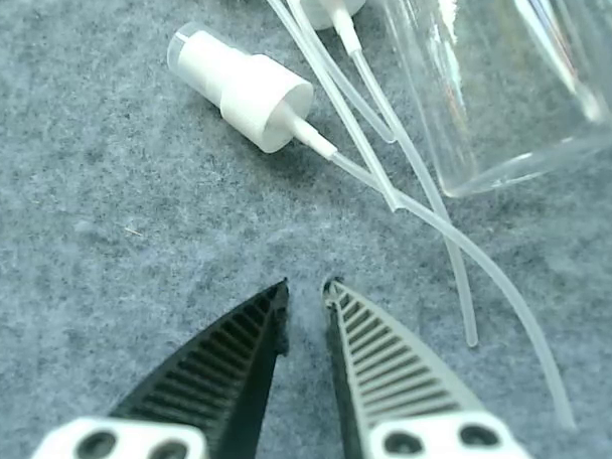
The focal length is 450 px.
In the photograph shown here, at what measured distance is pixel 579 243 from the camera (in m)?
0.13

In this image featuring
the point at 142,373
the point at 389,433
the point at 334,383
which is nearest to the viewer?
the point at 389,433

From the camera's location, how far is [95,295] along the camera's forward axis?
15.0 cm

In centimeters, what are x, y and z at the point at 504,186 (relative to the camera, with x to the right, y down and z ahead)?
(5.6, -1.2, 13.0)

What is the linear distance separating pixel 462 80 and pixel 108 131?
114 millimetres

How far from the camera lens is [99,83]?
15.4cm

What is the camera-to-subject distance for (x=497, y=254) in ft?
0.42

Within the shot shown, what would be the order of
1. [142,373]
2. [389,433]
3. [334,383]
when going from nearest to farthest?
1. [389,433]
2. [334,383]
3. [142,373]

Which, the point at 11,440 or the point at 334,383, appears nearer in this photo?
the point at 334,383

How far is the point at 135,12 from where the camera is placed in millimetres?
154

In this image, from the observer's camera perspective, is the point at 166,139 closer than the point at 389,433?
No

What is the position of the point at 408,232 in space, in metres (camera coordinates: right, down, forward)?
(0.030, 0.001, 0.134)

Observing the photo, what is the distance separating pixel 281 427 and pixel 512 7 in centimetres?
14.1

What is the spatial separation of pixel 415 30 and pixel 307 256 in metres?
0.07

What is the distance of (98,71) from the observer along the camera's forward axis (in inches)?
6.09

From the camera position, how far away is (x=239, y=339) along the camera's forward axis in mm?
108

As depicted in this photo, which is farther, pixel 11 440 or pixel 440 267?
pixel 11 440

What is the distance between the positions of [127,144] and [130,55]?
3.0 cm

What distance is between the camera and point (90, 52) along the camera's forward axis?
0.16 m

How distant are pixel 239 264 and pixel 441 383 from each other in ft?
0.24

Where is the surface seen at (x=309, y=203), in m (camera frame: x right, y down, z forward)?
(0.001, -0.008, 0.139)

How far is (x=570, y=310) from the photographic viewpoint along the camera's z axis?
0.12m

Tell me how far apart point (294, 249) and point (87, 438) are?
7.8cm
